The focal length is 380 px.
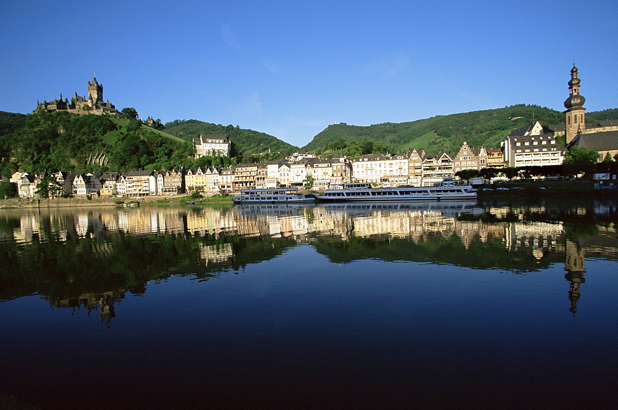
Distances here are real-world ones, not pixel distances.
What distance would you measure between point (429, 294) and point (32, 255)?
1008 inches

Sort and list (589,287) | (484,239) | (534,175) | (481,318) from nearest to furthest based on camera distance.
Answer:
(481,318) < (589,287) < (484,239) < (534,175)

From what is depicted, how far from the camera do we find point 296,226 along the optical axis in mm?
37906

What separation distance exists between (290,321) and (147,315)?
503cm

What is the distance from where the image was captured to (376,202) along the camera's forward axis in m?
68.9

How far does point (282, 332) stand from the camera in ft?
36.0

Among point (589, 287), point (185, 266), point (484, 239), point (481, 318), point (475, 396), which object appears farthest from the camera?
point (484, 239)

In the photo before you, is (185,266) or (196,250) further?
(196,250)

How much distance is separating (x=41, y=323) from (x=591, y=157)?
8708cm

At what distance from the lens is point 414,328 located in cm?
1097

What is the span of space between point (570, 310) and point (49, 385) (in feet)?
47.6

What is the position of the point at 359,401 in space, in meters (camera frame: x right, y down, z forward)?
(1.00, 3.89, 7.58)

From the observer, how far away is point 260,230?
3512cm

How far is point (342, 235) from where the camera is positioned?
2956cm

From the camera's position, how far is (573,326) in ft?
35.3

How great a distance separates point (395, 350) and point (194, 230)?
101ft

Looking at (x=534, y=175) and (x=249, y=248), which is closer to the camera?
(x=249, y=248)

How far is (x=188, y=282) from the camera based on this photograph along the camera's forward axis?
1688cm

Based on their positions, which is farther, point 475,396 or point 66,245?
point 66,245

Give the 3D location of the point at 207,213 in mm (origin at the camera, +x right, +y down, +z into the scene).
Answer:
(-16336, 1299, 61719)

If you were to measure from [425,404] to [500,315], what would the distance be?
5.69 m

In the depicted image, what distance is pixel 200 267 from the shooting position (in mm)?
19969

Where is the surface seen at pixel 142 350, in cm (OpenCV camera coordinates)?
(-448, 390, 1026)
